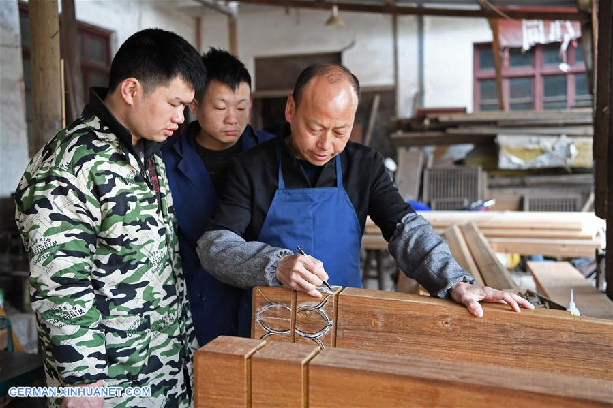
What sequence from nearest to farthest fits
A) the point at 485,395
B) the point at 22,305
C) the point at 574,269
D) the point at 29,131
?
the point at 485,395, the point at 574,269, the point at 22,305, the point at 29,131

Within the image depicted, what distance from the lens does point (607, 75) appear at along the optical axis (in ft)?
8.07

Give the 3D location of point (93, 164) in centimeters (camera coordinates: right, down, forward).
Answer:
(-63, -12, 165)

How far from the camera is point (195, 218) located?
2.20m

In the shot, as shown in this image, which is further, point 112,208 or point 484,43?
point 484,43

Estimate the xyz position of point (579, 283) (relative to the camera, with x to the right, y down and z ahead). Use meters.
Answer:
(1.48, 0.43, 3.03)

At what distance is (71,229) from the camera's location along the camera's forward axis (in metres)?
1.56

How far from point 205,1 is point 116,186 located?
9.21 meters

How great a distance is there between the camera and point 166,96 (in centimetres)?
178

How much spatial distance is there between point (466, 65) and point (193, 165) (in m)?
8.91

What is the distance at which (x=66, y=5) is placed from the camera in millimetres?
4680

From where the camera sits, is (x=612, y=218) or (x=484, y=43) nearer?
(x=612, y=218)

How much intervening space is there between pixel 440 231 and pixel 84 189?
3.03m

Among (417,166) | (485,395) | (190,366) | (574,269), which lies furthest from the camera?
(417,166)

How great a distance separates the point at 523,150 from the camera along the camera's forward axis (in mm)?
8523

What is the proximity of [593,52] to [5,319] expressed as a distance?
3982 millimetres

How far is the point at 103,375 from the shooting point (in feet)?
5.33

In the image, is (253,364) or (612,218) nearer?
(253,364)

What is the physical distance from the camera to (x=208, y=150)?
2350 mm

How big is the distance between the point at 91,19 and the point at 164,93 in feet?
25.1

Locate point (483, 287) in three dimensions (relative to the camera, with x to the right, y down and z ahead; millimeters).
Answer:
(472, 221, 1487)

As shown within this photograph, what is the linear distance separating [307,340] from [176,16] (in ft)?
34.7

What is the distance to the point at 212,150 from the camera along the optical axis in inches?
92.7
